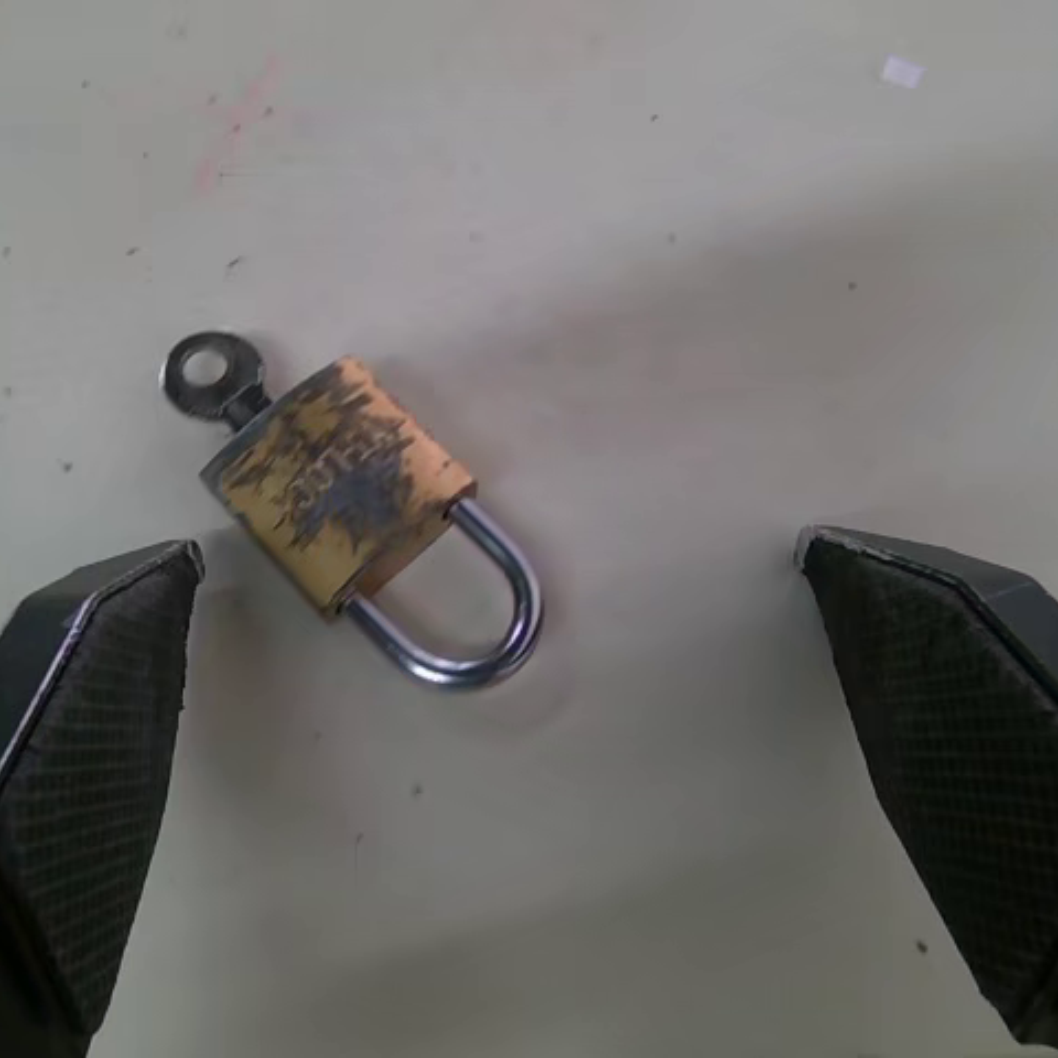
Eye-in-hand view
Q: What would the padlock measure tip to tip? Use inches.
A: About 2.3 inches
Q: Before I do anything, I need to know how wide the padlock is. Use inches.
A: About 0.9 inches
